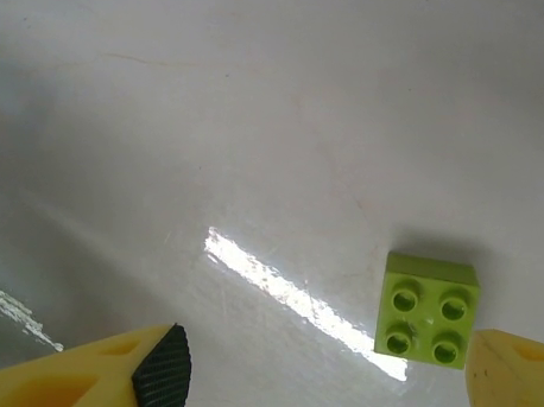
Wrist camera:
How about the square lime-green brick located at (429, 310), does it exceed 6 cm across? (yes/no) no
